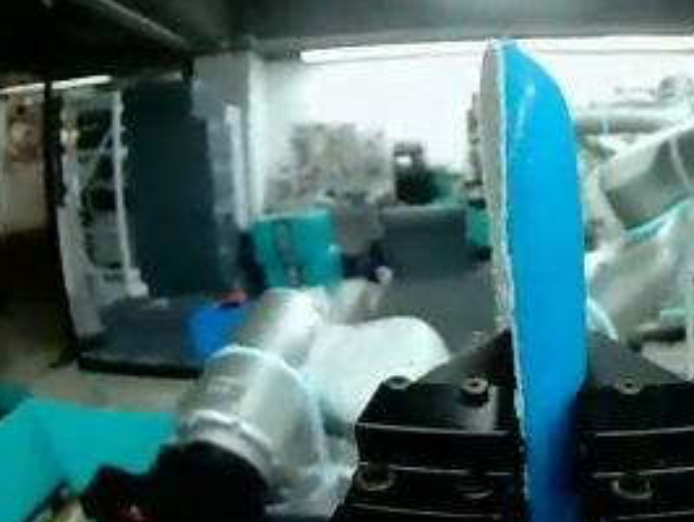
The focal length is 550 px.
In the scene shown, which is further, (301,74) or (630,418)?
(301,74)

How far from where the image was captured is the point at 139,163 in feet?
5.965

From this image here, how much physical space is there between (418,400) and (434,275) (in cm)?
224.0

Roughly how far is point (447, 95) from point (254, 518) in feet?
17.822

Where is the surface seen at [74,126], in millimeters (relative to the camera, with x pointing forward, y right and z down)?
(4386, -2499, -961)

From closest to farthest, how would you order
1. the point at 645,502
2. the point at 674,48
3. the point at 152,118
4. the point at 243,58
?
the point at 645,502 → the point at 152,118 → the point at 674,48 → the point at 243,58

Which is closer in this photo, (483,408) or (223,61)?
(483,408)

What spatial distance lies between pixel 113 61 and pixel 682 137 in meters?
6.053

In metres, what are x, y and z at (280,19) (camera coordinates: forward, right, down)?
(5.327, -0.805, -2.382)

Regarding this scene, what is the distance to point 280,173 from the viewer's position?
5.901 m

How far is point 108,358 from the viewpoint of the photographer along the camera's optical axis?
60.14 inches

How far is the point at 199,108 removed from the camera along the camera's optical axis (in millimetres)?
1767

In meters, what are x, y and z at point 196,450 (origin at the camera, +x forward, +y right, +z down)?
(0.356, -0.110, 0.130)

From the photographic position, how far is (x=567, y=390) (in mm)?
87

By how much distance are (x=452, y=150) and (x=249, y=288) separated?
3.899 metres

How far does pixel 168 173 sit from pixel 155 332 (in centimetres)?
52.3

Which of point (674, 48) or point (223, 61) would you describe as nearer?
point (674, 48)

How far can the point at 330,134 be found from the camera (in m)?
5.685

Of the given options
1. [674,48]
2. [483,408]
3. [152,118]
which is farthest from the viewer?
[674,48]

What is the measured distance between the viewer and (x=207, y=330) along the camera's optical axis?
156.4 cm

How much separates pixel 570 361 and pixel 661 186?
409mm

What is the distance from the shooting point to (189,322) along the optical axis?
1617 mm

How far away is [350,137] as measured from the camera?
18.500 feet
